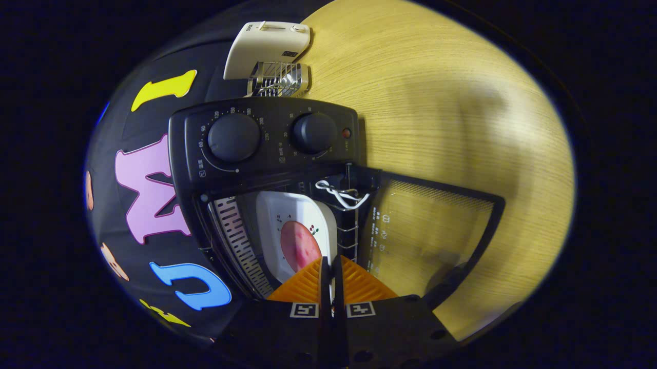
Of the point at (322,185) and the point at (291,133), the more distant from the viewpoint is the point at (322,185).
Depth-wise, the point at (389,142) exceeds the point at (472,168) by 2in.
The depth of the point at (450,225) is 5in.
